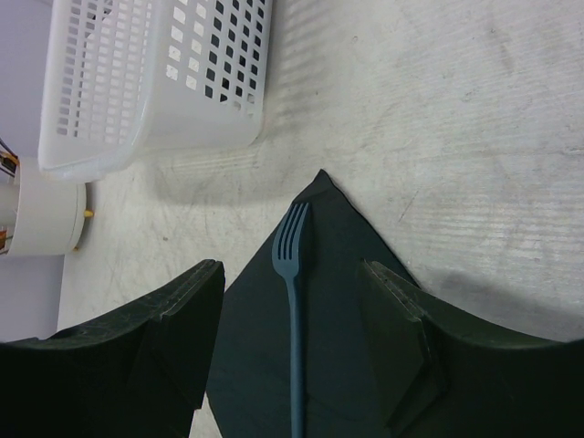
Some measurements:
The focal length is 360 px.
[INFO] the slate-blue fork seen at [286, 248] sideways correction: right by 0.1 centimetres
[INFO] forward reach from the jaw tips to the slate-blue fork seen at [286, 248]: 4.6 centimetres
